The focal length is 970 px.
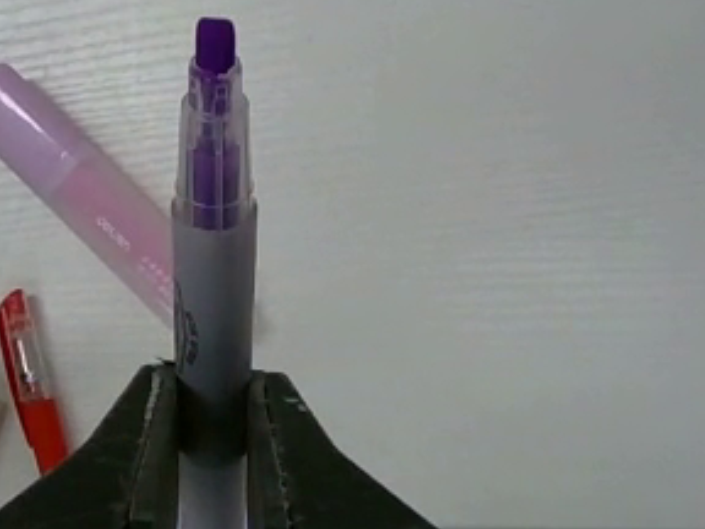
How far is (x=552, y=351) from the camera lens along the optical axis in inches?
11.69

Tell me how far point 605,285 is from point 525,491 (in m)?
0.065

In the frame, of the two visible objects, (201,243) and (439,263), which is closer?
(201,243)

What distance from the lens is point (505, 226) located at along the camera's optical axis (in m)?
0.300

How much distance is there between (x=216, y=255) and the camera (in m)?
0.120

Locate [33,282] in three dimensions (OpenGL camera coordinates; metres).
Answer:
(-0.105, -0.006, -0.306)

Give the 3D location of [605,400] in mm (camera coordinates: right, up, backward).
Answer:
(73, -40, -296)

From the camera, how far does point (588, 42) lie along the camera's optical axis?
301mm

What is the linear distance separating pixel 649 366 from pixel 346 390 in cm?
8.8

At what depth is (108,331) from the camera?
0.304 metres

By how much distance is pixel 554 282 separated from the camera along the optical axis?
298 millimetres

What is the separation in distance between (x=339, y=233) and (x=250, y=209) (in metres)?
0.182

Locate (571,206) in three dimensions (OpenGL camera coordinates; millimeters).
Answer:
(64, 17, -299)

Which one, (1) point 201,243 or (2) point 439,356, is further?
(2) point 439,356

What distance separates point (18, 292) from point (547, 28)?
18.4cm

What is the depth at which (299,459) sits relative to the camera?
4.06 inches

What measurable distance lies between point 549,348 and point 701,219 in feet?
0.189

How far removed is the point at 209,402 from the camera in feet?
0.438

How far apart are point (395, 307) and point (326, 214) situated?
1.40 inches

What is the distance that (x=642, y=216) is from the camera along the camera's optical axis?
298mm
